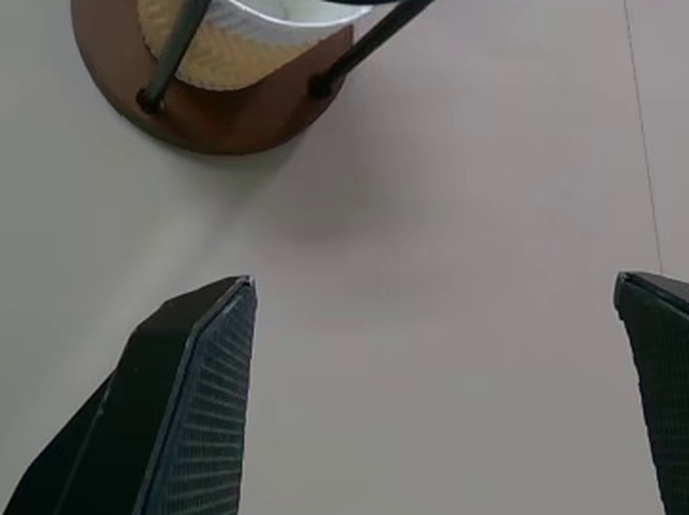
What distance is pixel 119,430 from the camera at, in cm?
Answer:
6.8 cm
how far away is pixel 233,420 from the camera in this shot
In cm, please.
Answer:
8.8 cm
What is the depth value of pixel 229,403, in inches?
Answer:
3.4 in
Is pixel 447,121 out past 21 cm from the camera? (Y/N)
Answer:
Y
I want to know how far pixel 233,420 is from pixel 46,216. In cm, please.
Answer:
18.7 cm
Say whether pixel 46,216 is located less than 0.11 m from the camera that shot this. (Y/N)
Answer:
N
